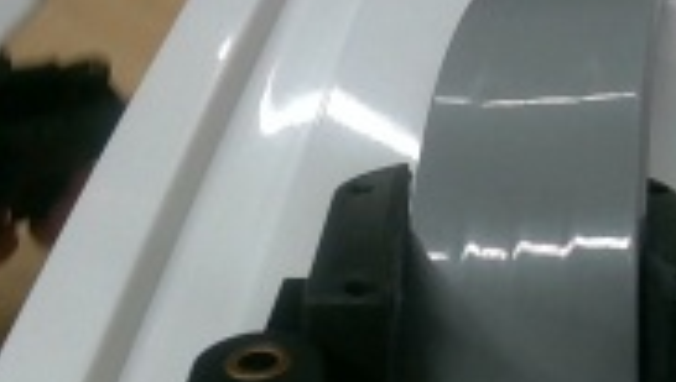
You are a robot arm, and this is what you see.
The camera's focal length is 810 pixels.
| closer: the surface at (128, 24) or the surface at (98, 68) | surface at (98, 68) |
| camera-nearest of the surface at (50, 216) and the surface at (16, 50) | surface at (50, 216) |
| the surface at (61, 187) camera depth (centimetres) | 27 |
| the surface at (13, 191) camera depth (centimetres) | 26 |
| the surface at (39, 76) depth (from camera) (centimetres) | 27 |
